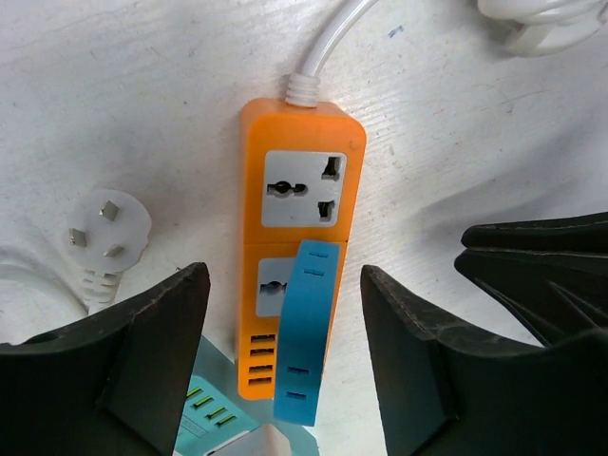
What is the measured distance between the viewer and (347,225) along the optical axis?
0.169 metres

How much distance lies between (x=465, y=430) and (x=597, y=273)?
111mm

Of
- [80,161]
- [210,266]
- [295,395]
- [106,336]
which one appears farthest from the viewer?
[210,266]

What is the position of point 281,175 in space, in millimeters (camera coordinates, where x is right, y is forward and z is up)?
(-6, 151, 23)

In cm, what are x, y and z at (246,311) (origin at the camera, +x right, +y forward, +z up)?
(-2.4, 18.0, -3.8)

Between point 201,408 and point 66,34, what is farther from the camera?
point 201,408

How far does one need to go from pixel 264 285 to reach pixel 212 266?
37 millimetres

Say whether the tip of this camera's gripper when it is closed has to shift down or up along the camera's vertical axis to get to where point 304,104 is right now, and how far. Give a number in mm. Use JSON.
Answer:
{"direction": "up", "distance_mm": 70}

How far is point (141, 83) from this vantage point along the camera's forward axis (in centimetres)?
15.2

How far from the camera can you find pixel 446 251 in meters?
0.229

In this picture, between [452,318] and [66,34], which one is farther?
[66,34]

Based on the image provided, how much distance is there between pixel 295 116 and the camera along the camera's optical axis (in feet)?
0.464

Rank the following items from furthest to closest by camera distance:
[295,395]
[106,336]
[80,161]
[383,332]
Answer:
[80,161]
[295,395]
[383,332]
[106,336]

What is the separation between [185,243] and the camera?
0.625ft

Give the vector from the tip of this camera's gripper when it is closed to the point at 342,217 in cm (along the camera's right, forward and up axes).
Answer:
(2.6, 1.7, 2.3)

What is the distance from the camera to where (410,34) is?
165 millimetres

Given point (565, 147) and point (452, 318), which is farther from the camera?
point (565, 147)

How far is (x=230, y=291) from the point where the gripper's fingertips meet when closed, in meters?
0.071

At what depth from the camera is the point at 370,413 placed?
29.1cm

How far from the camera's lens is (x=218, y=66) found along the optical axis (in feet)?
0.510

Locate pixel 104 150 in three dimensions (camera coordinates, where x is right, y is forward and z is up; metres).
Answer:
(-0.084, 0.162, 0.035)

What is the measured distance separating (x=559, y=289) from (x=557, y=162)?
10.1cm

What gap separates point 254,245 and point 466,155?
12.5 centimetres

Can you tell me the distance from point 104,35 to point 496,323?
0.292 m

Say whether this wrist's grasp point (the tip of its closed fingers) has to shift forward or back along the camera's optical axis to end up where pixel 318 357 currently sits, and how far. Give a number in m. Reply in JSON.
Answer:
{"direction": "back", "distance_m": 0.024}

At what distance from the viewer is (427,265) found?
0.231m

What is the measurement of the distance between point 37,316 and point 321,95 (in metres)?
0.183
